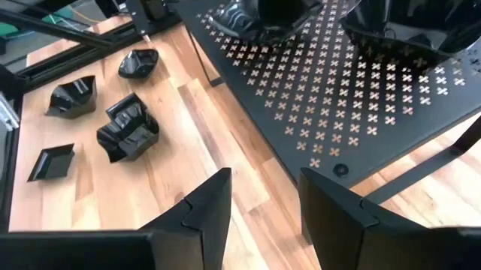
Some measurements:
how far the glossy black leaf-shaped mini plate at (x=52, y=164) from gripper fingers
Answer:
17.5 in
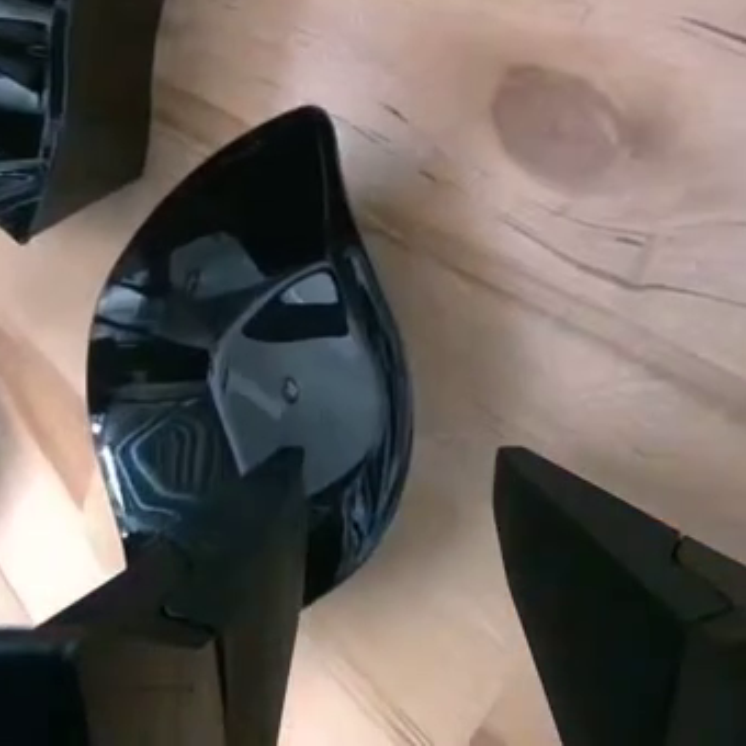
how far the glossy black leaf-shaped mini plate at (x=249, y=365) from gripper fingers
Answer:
1.4 in
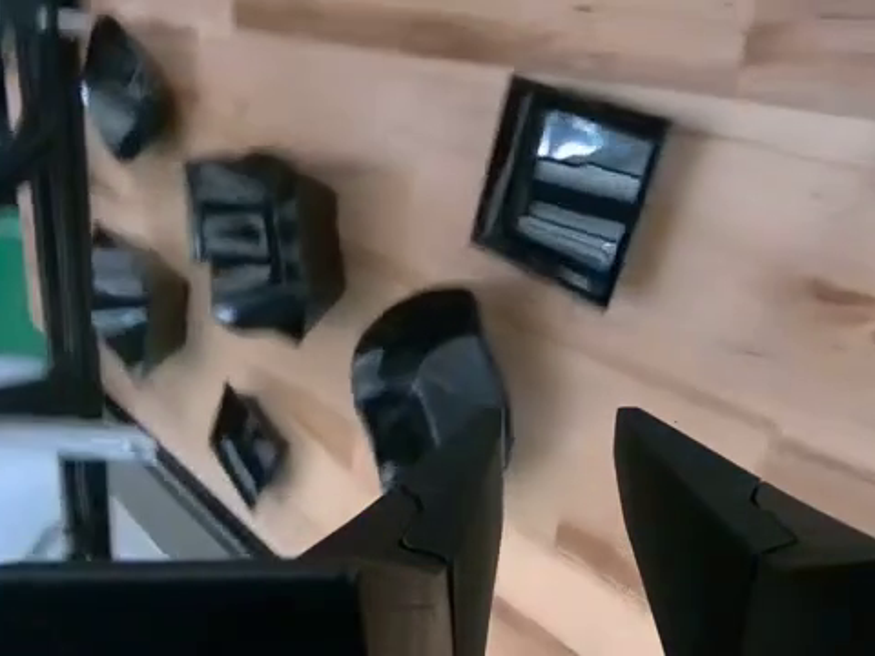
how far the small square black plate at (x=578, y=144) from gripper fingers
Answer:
4.7 in
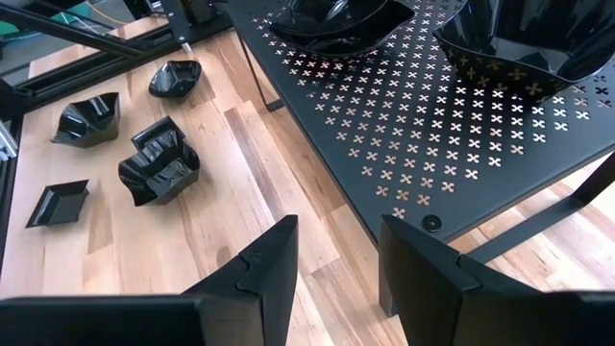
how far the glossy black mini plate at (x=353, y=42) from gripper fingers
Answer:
6.6 in
